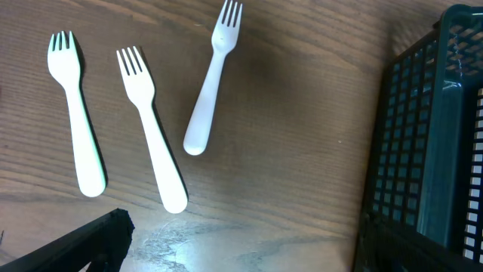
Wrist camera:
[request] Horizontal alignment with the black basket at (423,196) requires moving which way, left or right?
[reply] Right
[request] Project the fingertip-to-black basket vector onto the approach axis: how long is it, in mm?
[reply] 71 mm
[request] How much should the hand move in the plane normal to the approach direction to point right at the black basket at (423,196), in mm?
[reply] Right: 134 mm and down: 47 mm
